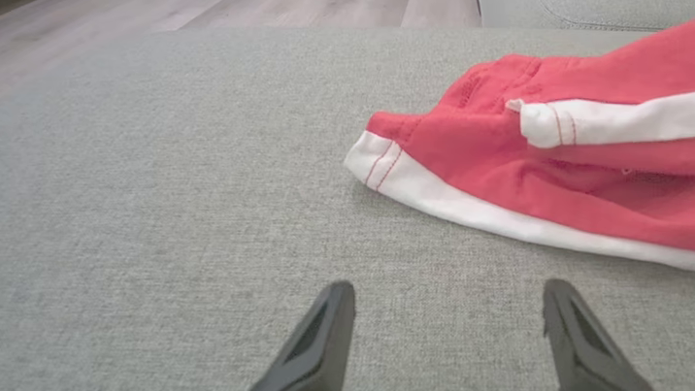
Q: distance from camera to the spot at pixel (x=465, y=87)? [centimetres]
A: 24
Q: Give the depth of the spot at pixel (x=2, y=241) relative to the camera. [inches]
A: 9
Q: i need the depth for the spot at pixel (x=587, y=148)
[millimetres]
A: 160
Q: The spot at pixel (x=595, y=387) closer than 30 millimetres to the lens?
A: no
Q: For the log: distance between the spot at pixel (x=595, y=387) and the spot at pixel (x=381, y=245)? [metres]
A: 0.12
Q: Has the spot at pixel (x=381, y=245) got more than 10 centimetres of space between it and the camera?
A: yes
